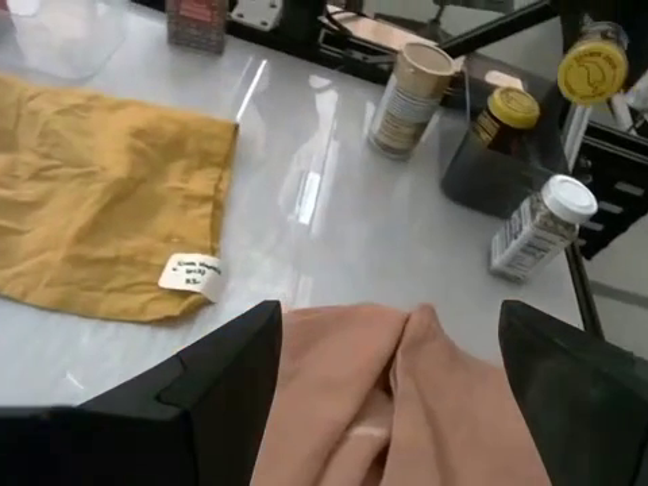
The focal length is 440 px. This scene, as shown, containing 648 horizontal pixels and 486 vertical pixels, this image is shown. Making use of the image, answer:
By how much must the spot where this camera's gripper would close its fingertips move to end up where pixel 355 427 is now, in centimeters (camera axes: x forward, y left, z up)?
(16.9, -0.3, -9.8)

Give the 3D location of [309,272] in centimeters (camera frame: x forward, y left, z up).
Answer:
(37.6, 1.1, -2.5)

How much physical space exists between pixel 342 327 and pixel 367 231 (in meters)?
0.122

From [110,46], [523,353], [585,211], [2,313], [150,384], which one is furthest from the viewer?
[110,46]

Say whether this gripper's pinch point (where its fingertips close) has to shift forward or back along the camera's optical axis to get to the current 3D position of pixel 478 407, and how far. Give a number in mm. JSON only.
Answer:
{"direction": "forward", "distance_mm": 195}

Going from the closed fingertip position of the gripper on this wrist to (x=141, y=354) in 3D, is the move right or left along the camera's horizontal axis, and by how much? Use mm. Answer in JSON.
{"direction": "left", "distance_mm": 141}

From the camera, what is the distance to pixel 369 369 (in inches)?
11.93

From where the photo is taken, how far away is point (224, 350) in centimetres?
7.6

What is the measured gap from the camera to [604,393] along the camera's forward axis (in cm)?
6.5

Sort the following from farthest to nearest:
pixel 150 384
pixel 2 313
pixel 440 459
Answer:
1. pixel 2 313
2. pixel 440 459
3. pixel 150 384

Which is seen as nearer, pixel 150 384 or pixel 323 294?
pixel 150 384

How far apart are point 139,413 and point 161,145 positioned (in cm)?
37.8

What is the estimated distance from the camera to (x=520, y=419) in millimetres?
303

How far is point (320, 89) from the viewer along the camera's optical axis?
1.780 feet

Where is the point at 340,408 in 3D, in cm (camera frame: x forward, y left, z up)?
(28.2, -1.1, -10.7)

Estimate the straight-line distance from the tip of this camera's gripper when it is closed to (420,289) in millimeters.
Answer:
291

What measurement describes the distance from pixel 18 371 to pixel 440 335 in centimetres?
28.0

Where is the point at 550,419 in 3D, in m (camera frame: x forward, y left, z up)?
(0.080, -0.043, -0.034)

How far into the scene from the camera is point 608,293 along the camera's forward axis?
162.3 cm

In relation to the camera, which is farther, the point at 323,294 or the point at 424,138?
the point at 424,138

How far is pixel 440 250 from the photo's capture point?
425mm

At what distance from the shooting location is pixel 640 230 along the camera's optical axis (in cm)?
193.2

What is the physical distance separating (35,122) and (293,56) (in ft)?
1.038

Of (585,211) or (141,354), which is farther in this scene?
(585,211)

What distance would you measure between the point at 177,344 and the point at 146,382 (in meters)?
0.264

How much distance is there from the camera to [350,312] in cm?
33.7

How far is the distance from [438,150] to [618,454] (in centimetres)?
49.1
